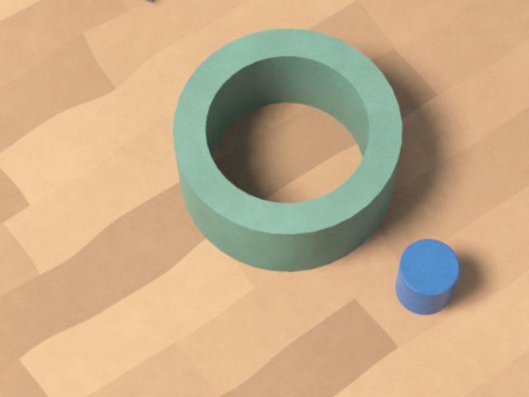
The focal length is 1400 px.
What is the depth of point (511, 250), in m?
0.68
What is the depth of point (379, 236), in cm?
67.9
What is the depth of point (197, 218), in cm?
66.8
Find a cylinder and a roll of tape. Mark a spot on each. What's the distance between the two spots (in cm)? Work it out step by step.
Cylinder: at (426, 276), depth ≈ 63.9 cm
Roll of tape: at (287, 80), depth ≈ 68.7 cm
Difference in the image plane ≈ 11.2 cm
Depth difference = 68.7 - 63.9 = 4.8 cm
Straight-line distance = sqrt(difference in the image plane^2 + depth difference^2) = sqrt(11.2^2 + 4.8^2) = 12.2 cm
